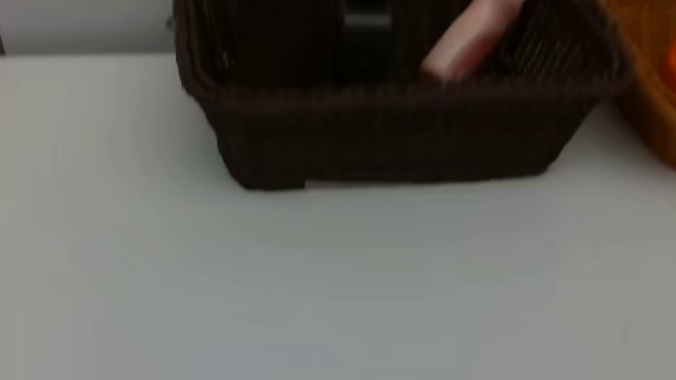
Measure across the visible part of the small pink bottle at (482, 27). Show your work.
Actual size: about 3.3 cm
Edge pixels: (463, 12), (498, 40)
Size in pixels = sqrt((498 - 463)^2 + (40 - 12)^2) = 45 px
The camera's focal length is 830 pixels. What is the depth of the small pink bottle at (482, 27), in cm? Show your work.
Depth = focal length * actual size / size in pixels = 830 * 3.3 / 45 = 60.9 cm
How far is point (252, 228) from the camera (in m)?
0.567
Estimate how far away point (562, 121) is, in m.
0.554
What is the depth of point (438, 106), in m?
0.521
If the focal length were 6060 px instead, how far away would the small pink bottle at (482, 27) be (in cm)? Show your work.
Depth = focal length * actual size / size in pixels = 6060 * 3.3 / 45 = 444.4 cm
